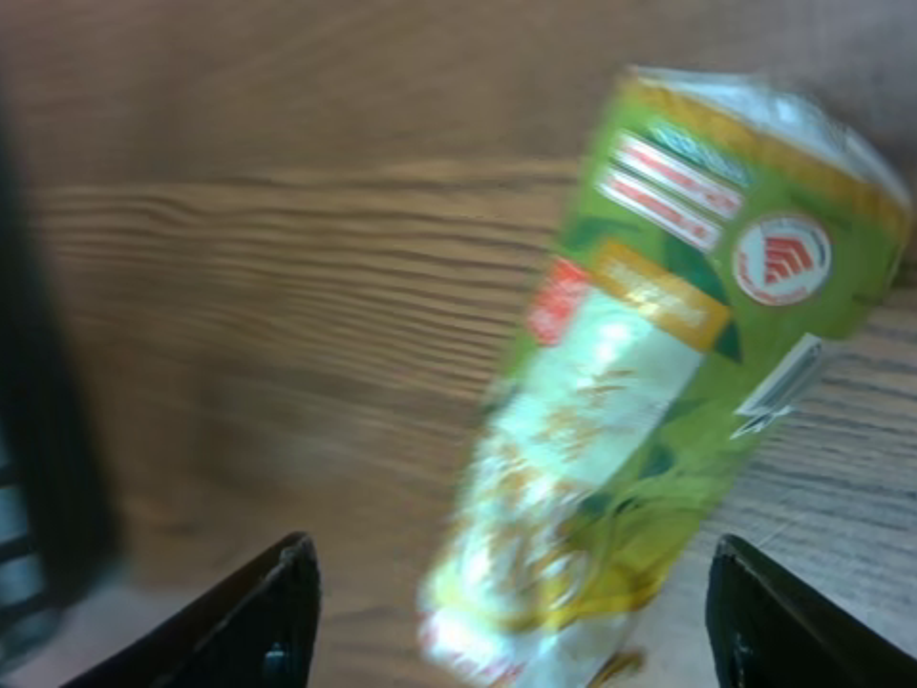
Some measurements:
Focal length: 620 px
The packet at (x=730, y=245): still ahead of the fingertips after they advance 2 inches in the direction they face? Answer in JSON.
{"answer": false}
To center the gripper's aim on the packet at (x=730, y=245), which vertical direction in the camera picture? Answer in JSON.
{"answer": "up"}
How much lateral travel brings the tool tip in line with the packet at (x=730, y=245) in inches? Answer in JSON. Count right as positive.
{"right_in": 1.4}
